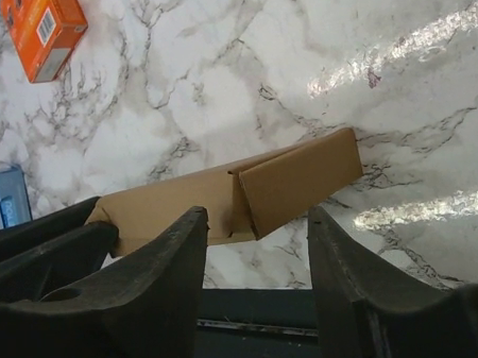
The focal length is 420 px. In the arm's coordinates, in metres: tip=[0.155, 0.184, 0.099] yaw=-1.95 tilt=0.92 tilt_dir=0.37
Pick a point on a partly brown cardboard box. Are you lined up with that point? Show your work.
Partly brown cardboard box: pixel (251, 197)
Where the gripper would land if lowered straight down: (375, 168)
Error right in the picture ≈ -0.009 m
Error up in the picture ≈ 0.004 m
Picture right, in the arm's axes = (cos(yaw), sin(yaw)) = (cos(-1.95), sin(-1.95)) = (-0.370, -0.929)
Picture up, in the arm's axes = (-sin(yaw), cos(yaw)) = (0.929, -0.370)
Move = error right * picture right + error up * picture up = -0.009 * (-0.370, -0.929) + 0.004 * (0.929, -0.370) = (0.007, 0.007) m
Goal = tip + move = (0.155, 0.184) + (0.007, 0.007) = (0.162, 0.191) m
Length of the move = sqrt(0.007^2 + 0.007^2) = 0.010 m
Lined up (within 0.02 m)? 0.010 < 0.02, so yes
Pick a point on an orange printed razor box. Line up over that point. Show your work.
Orange printed razor box: pixel (43, 14)
Where the gripper would land if lowered straight down: (375, 168)
Error right in the picture ≈ -0.300 m
Error up in the picture ≈ 0.095 m
Picture right, in the arm's axes = (cos(yaw), sin(yaw)) = (cos(-1.95), sin(-1.95)) = (-0.370, -0.929)
Picture up, in the arm's axes = (-sin(yaw), cos(yaw)) = (0.929, -0.370)
Move = error right * picture right + error up * picture up = -0.300 * (-0.370, -0.929) + 0.095 * (0.929, -0.370) = (0.199, 0.244) m
Goal = tip + move = (0.155, 0.184) + (0.199, 0.244) = (0.354, 0.428) m
Length of the move = sqrt(0.199^2 + 0.244^2) = 0.315 m
Lined up before the move (within 0.02 m)? 0.315 >= 0.02, so no
